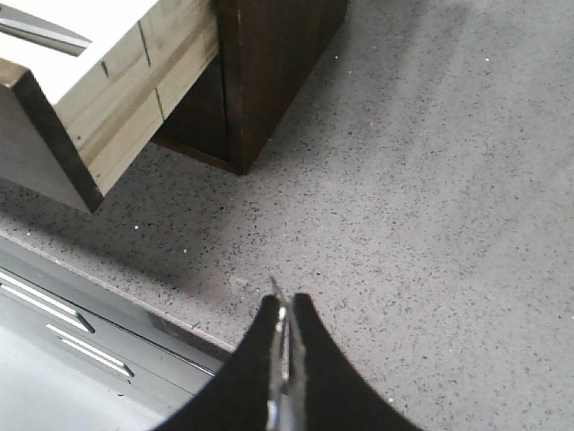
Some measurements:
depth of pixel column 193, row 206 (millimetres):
340
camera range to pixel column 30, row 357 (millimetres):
1030
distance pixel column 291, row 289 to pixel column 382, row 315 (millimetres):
65
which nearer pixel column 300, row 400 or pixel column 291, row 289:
pixel column 300, row 400
